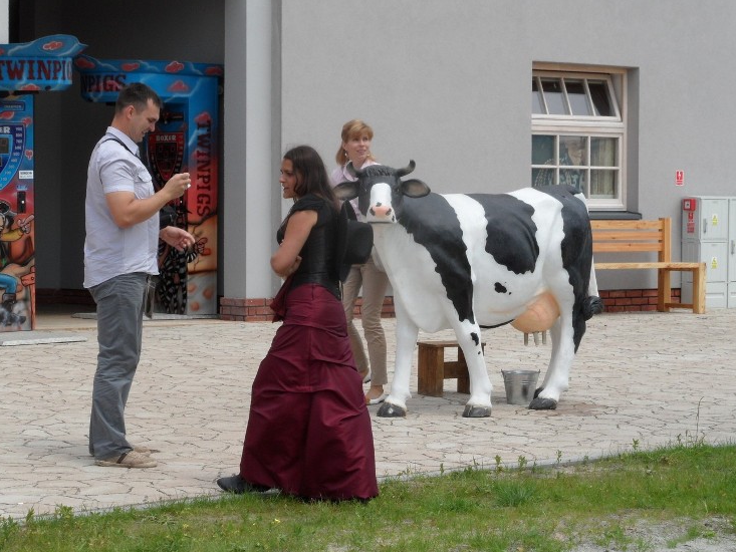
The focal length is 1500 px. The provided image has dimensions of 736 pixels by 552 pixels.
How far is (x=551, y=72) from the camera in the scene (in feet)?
62.5

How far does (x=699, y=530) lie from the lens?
21.1ft

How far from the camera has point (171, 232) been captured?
804 cm

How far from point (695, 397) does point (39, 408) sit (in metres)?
4.67

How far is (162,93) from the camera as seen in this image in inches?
661

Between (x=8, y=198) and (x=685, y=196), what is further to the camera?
(x=685, y=196)

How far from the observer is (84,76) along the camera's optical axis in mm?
16786

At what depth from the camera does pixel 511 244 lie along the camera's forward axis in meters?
10.1

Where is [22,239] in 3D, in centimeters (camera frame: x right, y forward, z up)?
(-346, 1500, 37)

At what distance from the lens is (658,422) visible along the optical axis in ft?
31.8

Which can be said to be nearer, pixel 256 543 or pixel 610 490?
pixel 256 543

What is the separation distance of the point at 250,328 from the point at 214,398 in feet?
17.9

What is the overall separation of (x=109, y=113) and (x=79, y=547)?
46.2ft

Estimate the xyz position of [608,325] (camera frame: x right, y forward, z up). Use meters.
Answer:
(2.74, 17.10, -0.57)

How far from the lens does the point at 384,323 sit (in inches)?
668

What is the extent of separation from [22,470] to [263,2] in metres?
9.95

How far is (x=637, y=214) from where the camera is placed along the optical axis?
63.1 feet

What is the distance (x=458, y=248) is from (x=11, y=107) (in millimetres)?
6651

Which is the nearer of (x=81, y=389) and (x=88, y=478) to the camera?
(x=88, y=478)

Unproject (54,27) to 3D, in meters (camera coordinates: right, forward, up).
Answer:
(-4.23, 20.22, 3.36)

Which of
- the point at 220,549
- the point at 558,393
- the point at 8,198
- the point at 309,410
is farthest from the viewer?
the point at 8,198

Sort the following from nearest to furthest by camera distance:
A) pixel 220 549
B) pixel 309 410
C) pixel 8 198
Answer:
pixel 220 549 → pixel 309 410 → pixel 8 198

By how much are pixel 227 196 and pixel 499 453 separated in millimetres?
9062
